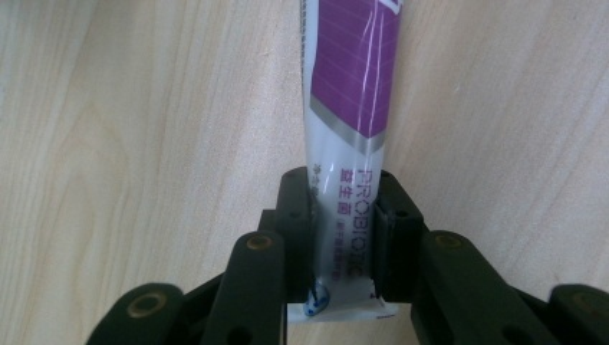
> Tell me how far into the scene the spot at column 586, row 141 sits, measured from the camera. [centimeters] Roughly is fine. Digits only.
10
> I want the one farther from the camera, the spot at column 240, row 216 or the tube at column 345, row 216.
spot at column 240, row 216
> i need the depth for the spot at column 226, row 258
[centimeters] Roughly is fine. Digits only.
13
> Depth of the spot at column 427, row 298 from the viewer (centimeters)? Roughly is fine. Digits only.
7
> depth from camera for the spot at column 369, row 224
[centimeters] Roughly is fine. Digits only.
8
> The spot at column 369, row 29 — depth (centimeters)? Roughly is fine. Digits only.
7
